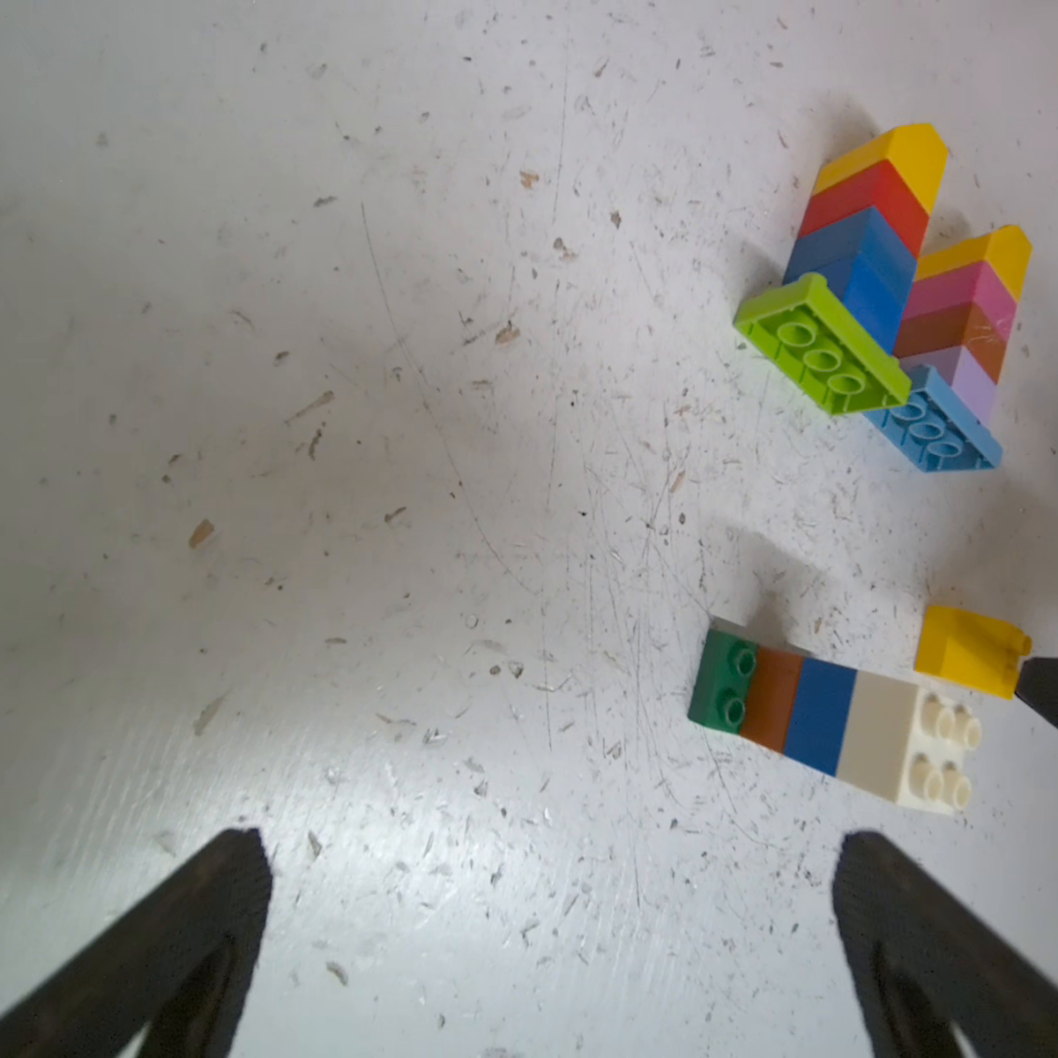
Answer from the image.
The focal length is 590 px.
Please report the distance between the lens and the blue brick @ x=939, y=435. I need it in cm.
approximately 24.7 cm
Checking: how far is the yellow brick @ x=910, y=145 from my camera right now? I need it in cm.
approximately 21.5 cm
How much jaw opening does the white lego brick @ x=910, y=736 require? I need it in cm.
approximately 3.5 cm
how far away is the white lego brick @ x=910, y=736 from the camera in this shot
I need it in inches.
approximately 6.4 in
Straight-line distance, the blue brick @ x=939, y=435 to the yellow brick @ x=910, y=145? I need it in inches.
approximately 4.1 in
